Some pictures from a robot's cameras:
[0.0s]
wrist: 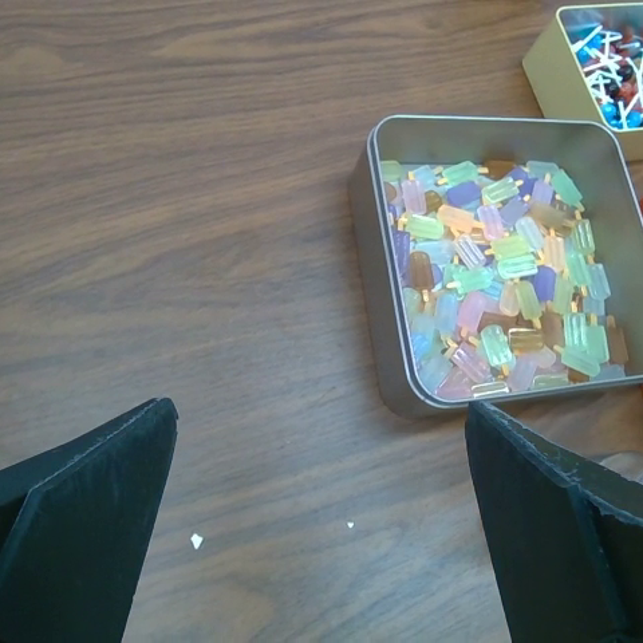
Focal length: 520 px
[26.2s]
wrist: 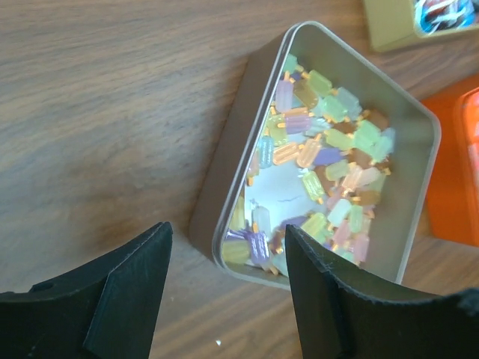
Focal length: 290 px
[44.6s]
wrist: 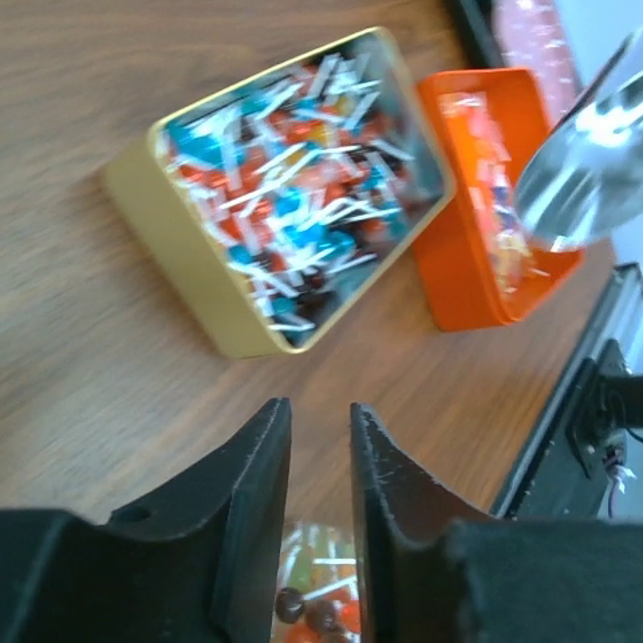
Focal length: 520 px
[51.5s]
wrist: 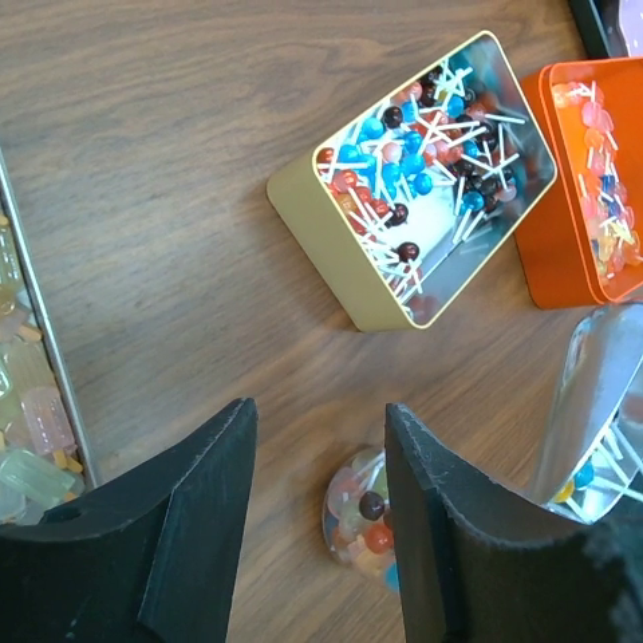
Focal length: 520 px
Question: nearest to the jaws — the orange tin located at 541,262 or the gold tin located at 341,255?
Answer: The answer is the gold tin.

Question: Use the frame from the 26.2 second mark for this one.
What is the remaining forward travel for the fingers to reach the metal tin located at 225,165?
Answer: That'd be 2.6 inches.

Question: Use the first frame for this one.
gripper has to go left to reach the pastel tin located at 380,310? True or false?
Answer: False

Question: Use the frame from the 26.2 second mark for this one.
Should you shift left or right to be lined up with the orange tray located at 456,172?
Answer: Right.

